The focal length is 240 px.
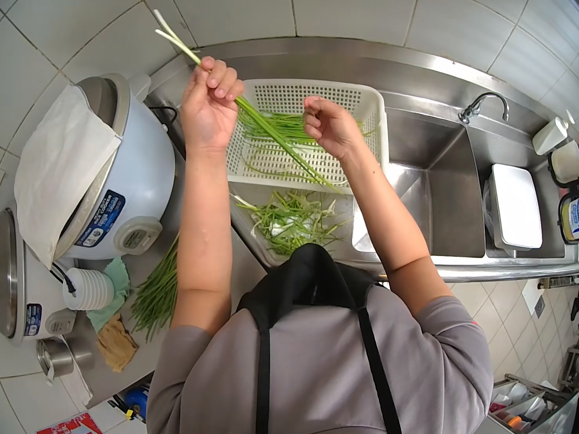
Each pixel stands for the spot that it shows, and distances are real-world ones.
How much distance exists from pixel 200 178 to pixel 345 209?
38.6 cm

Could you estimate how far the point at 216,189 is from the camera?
0.29m

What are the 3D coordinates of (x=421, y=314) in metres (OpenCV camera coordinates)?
(0.167, 0.121, 0.251)

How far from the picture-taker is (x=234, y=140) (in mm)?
588

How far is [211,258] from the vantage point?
311mm

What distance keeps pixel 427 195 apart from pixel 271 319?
2.988ft

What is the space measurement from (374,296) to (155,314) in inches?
19.27

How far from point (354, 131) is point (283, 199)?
273 millimetres

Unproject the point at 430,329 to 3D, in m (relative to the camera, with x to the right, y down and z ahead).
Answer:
(0.165, 0.128, 0.221)

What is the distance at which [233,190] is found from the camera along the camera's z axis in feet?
2.02

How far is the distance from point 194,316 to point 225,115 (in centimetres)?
26.1

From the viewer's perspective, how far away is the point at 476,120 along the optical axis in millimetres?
585

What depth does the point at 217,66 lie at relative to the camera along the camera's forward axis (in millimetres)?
224

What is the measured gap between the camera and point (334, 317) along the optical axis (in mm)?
251

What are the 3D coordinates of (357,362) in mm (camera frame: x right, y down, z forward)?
(67, 141, 197)

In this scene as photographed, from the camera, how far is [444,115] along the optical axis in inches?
24.13

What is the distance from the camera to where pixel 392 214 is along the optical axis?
34.1 cm

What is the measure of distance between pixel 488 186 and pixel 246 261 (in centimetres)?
108.2
